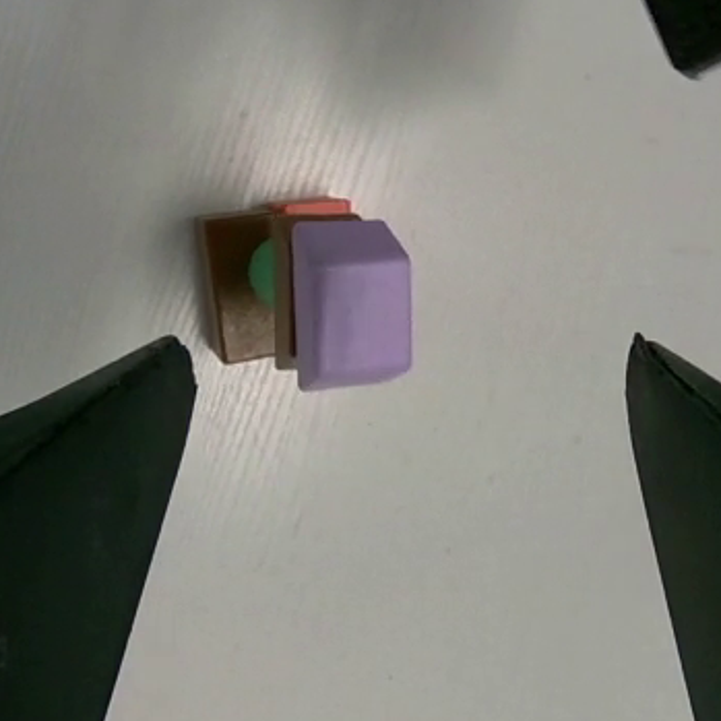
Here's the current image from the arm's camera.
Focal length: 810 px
Input: Judging from the image, how far is the brown block near (228, 238) from the lilac block near (348, 263) (cm)? Leave out the unit.
Output: 10.9
Input: How far away from the viewer does the brown block near (228, 238) sit (cm)? Leave out the unit.
Output: 32.5
Input: Measure longest side of the lilac block near (348, 263). Use cm. Leave out the unit.
Output: 5.0
